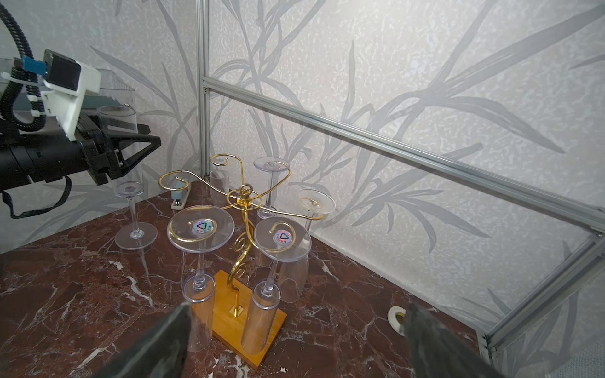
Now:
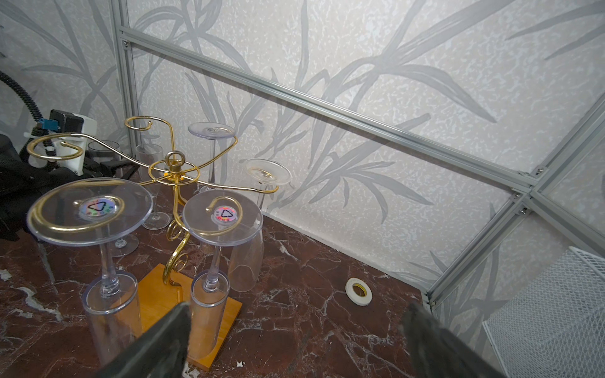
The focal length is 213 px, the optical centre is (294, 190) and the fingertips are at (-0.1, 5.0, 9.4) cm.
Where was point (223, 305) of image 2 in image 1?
[274, 311]
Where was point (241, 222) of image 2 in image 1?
[295, 244]
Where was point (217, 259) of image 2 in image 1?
[274, 271]
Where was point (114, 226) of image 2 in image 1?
[209, 240]
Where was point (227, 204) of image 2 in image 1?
[285, 229]
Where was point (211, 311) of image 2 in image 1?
[264, 316]
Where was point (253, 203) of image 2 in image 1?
[303, 228]
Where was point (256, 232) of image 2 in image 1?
[307, 254]
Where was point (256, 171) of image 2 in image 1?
[305, 200]
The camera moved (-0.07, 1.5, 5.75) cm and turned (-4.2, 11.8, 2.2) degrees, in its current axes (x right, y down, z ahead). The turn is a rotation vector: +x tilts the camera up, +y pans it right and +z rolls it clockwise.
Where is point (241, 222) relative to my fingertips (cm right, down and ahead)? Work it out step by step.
Match in image 1: (295, 244)
Lens distortion: small, but non-square pixels can throw off triangulation
Depth by eye ≈ 20.0 cm
Right of the camera ≈ -5.0 cm
Down from the camera ≈ 2.8 cm
Offset = (right, down, depth) − fingertips = (-5.0, 2.8, 20.0) − (-0.1, 5.0, 9.4) = (-4.9, -2.2, 10.6) cm
Would closing now pinch that exact spot? no
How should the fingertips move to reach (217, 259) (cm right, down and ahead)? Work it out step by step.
Match in image 1: (274, 271)
Lens distortion: small
With the camera's turn undone = (274, 271) rotated by (4.2, -11.8, -2.2) degrees = (232, 258)
Parallax in x = 232 − 217 = 15 px
Pixels from centre = 232 − 294 = -62 px
Depth = (focal length × move right − pixels from centre × move ahead) ÷ parallax = (213 × (-0.07) − (-62) × 5.75) ÷ 15 = (-14.91 − (-356.5)) ÷ 15 = 341.59 ÷ 15 = 22.8 cm
Right of the camera ≈ -8.2 cm
Down from the camera ≈ 6.9 cm
Offset = (right, down, depth) − fingertips = (-8.2, 6.9, 22.8) − (-0.1, 5.0, 9.4) = (-8.1, 1.9, 13.4) cm
Would closing now pinch that exact spot? no
